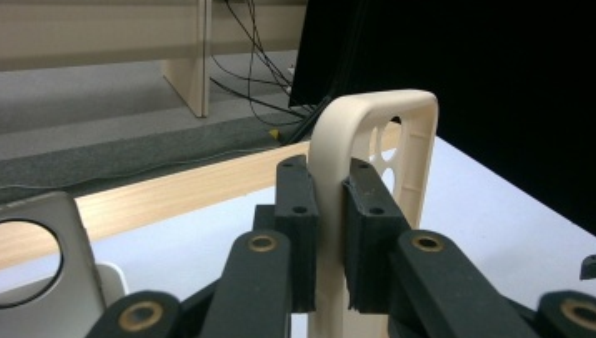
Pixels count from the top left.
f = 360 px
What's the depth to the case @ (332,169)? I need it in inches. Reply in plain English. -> The estimated depth of the case @ (332,169) from the camera is 3.8 in.
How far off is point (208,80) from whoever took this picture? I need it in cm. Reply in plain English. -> Point (208,80) lies at roughly 174.5 cm from the camera.
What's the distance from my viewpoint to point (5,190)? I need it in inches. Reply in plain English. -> Relative to the camera, point (5,190) sits at a depth of 50.2 in.
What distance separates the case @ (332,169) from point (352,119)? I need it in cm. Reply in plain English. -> A string stretched from the case @ (332,169) to point (352,119) would measure 1.4 cm.
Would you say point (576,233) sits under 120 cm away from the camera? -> Yes.
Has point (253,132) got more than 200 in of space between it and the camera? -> No.
